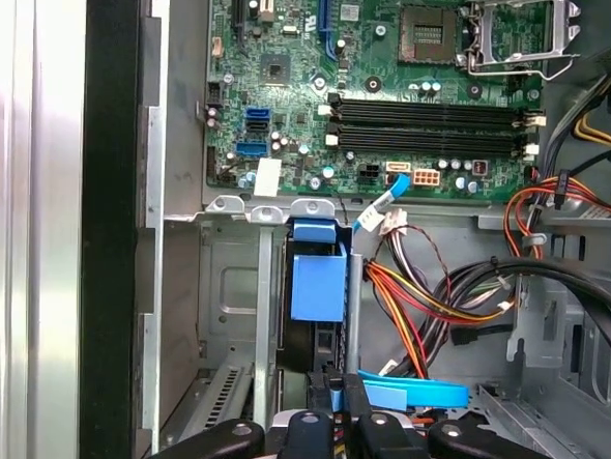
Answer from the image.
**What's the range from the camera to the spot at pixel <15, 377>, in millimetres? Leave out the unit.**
324

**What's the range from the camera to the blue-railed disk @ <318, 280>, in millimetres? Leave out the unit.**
161

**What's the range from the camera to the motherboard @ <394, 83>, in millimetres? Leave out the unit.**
297

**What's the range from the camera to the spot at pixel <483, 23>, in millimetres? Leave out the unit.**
291

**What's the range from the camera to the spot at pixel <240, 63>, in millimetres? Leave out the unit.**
295

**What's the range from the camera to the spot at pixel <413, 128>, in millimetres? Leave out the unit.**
295

